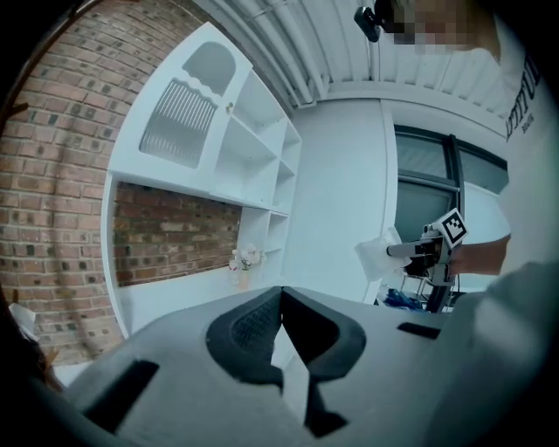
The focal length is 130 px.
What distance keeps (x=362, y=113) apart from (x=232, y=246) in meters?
1.87

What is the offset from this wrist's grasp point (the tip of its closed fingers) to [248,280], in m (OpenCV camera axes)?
(-0.204, 0.300, 0.649)

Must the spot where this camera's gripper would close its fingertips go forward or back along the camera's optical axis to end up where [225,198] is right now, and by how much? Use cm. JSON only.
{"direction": "forward", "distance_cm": 37.5}

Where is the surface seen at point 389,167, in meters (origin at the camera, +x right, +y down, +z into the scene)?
(0.985, -0.510, 0.941)

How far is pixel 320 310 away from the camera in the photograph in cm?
6.9

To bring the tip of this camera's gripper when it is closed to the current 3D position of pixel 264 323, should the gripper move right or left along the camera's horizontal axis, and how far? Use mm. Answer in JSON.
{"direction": "left", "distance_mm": 19}

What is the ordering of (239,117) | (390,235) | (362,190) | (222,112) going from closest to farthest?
(390,235) < (222,112) < (239,117) < (362,190)

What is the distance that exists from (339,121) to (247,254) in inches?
62.70

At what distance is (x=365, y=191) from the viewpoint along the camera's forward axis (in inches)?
40.96

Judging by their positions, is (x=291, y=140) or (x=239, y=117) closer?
(x=239, y=117)

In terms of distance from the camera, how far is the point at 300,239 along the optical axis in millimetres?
1289

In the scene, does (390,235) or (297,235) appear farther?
(297,235)

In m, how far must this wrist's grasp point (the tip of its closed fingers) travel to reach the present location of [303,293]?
0.02

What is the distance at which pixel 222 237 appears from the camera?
857 mm

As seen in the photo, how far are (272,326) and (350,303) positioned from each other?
2.40 inches

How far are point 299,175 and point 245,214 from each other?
78.2 centimetres

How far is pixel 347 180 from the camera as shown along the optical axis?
111.6 cm

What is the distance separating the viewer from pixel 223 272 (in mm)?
796

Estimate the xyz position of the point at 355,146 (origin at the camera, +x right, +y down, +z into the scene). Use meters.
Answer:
(0.742, -0.760, 1.083)

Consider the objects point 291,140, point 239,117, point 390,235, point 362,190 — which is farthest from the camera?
point 362,190

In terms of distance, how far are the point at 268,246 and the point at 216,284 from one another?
41.7 centimetres

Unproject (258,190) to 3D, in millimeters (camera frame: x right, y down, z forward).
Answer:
(-138, -201, 792)

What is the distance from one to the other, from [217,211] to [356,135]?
4.783 ft

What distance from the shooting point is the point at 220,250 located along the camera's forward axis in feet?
2.82

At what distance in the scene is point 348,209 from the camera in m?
1.10

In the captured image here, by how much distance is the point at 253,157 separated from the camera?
0.78m
